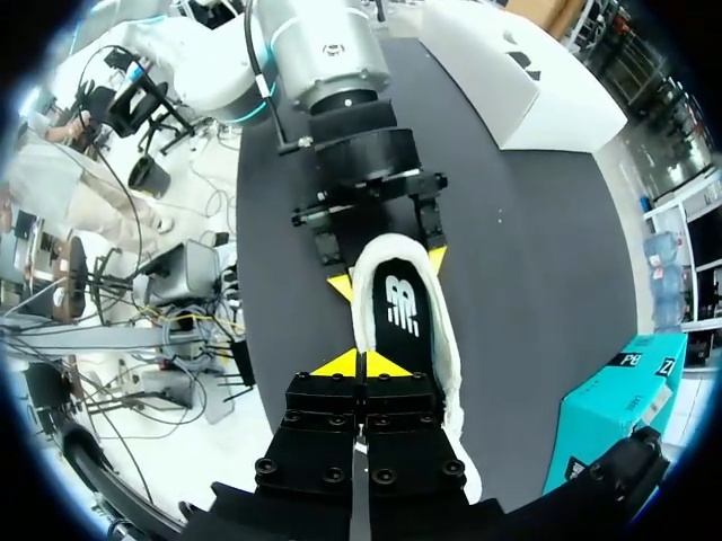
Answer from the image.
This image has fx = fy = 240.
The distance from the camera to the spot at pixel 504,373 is 0.240 m.
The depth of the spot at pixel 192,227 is 1.141 m.
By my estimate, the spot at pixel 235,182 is 1.181 m from the camera.
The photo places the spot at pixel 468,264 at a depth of 0.268 m.
